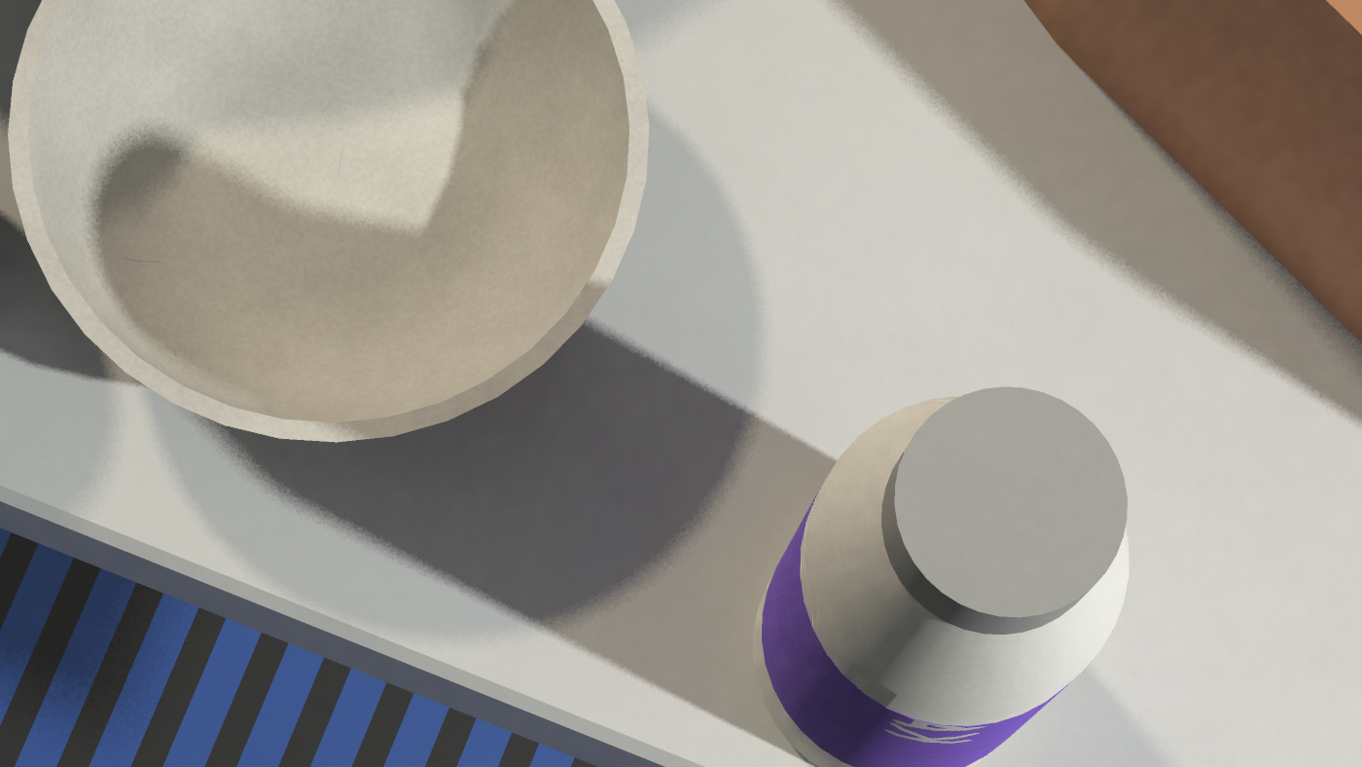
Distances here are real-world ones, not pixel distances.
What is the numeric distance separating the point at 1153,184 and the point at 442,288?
0.116 metres

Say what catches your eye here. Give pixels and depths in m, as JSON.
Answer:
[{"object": "bottle", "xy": [945, 582], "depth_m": 0.490}]

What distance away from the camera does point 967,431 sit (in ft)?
1.622

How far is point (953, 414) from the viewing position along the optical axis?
0.495 meters

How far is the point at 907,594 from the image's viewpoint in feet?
1.659

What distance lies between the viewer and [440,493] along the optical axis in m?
0.604

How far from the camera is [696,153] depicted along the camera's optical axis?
62.0 centimetres

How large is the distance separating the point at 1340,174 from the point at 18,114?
199 millimetres

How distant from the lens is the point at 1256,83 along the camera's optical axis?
57.9cm

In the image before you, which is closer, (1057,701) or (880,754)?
(880,754)

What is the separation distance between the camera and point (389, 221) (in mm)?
609

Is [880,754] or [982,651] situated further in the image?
[880,754]

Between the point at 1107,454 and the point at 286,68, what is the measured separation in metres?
0.177

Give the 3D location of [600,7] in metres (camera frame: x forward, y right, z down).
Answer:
(0.595, -0.012, -0.058)

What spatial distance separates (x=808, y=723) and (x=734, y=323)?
7.2 cm

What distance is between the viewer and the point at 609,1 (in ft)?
1.952

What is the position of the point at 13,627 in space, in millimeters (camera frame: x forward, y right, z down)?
(1541, -266, 97)

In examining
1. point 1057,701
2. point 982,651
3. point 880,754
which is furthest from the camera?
point 1057,701
